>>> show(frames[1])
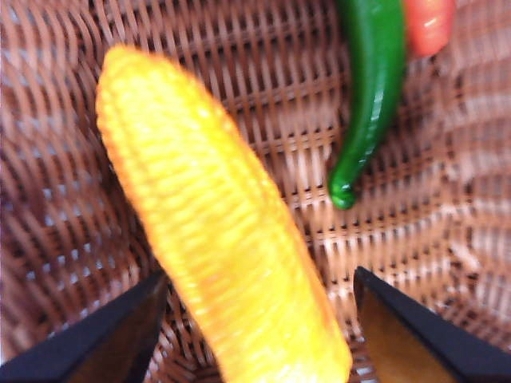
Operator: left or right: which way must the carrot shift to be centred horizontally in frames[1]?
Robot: left
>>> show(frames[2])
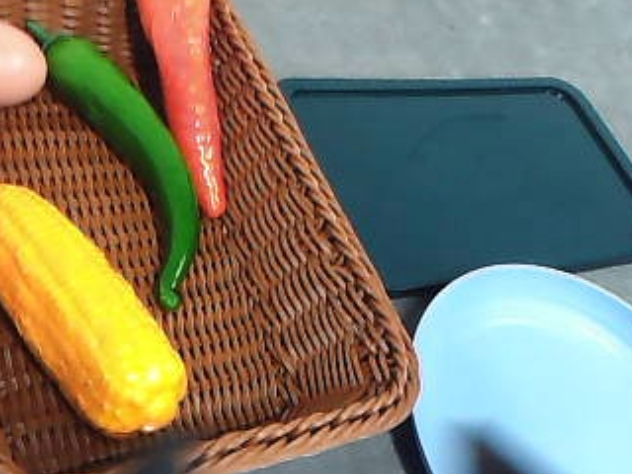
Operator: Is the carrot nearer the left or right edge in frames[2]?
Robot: left
